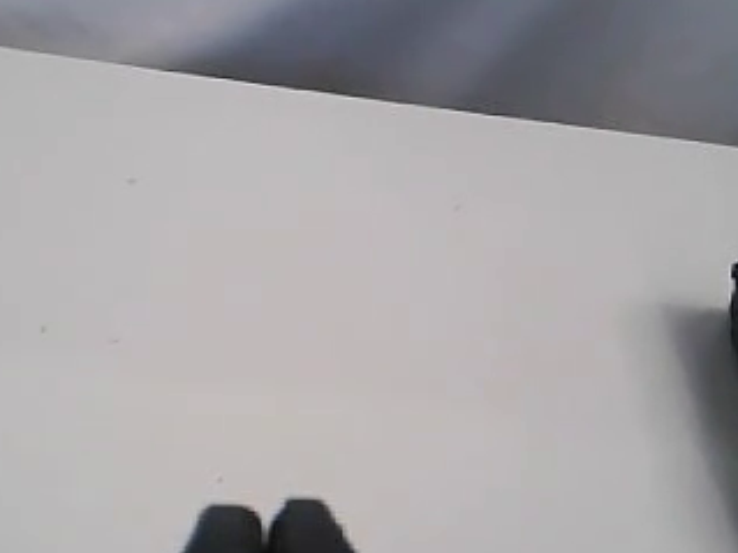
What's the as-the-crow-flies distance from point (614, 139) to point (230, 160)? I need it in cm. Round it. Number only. 23
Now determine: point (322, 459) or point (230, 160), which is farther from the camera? point (230, 160)
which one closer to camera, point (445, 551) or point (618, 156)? point (445, 551)
